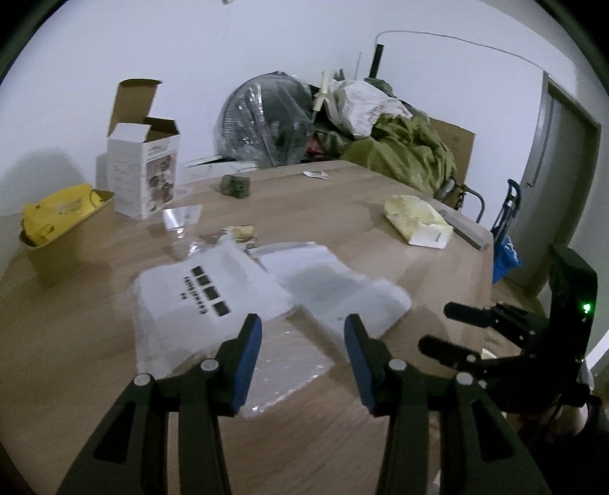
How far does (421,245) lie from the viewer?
38.4cm

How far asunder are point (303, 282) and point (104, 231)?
0.288m

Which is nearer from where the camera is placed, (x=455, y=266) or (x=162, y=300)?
(x=162, y=300)

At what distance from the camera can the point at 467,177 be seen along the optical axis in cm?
160.0

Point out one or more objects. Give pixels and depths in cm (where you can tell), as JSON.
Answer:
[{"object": "clear plastic sheet", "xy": [183, 217]}, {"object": "pale yellow packet", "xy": [417, 221], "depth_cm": 36.6}, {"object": "open white carton", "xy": [143, 179], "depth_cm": 27.2}, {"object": "wooden table", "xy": [343, 198], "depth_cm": 50.4}, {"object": "plastic-wrapped fan", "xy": [267, 126], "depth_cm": 71.3}, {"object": "small crumpled wrapper", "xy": [242, 232], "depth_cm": 27.7}]

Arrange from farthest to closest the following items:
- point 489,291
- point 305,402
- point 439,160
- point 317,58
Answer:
1. point 317,58
2. point 439,160
3. point 489,291
4. point 305,402

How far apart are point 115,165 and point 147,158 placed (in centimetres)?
6.9

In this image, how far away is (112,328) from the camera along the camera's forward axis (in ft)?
0.526

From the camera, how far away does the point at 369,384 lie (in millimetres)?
73

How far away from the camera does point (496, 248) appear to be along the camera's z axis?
3.347ft

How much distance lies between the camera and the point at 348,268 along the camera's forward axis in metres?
0.301

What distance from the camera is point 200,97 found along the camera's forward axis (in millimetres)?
573

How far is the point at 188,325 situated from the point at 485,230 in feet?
2.614

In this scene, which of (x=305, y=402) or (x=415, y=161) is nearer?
(x=305, y=402)

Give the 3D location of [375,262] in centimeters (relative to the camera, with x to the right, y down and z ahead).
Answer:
(10.6, 0.5, 32.6)

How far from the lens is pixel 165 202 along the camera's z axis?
0.353m

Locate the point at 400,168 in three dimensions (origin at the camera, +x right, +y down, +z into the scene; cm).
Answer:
(35.7, -32.5, 75.4)

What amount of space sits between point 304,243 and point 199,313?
19.1 centimetres
